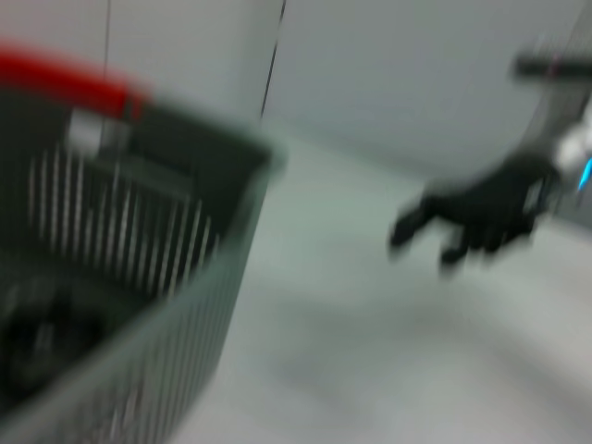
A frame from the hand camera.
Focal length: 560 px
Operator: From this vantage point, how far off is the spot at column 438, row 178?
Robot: 0.862 m
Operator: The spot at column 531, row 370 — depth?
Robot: 0.535 m
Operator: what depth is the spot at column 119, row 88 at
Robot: 0.406 m
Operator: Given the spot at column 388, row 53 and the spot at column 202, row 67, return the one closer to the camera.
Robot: the spot at column 202, row 67
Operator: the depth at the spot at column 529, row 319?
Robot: 0.611 m
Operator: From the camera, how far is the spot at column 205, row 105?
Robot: 0.749 m
